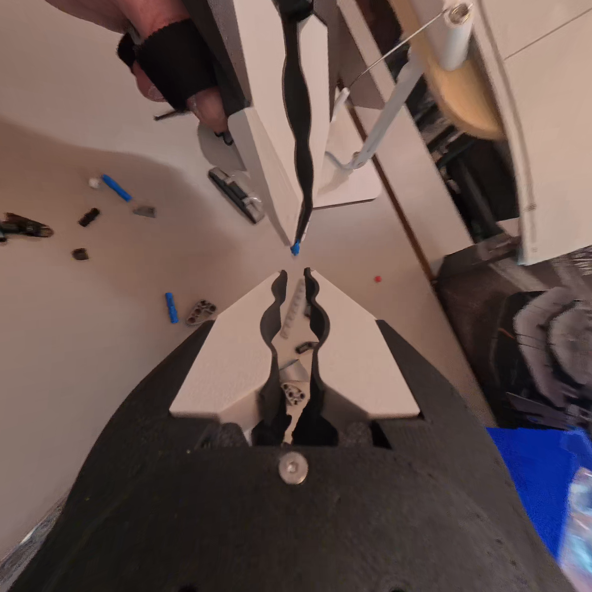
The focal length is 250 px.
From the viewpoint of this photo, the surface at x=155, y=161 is 22.1 centimetres away.
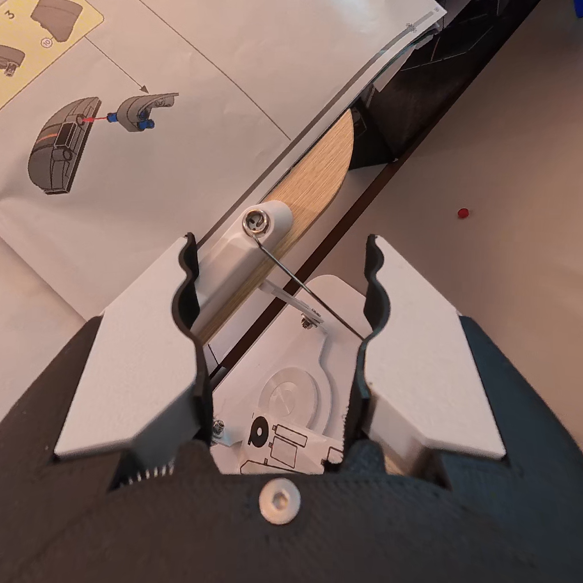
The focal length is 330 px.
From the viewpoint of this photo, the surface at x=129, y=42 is 13.2 centimetres away.
